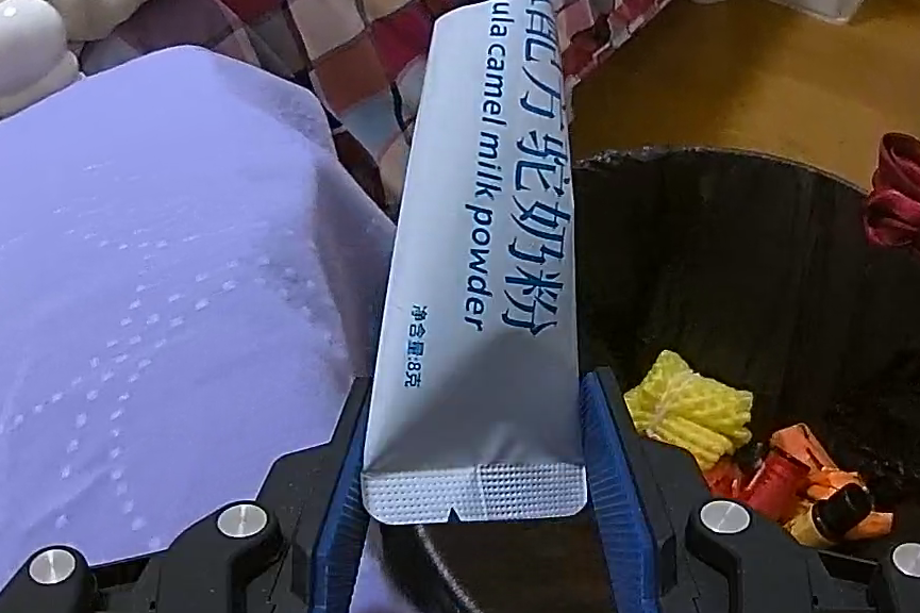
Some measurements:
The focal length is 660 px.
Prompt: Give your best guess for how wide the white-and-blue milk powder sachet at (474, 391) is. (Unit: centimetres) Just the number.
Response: 3.0

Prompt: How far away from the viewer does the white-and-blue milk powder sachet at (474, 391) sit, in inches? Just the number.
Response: 3.9

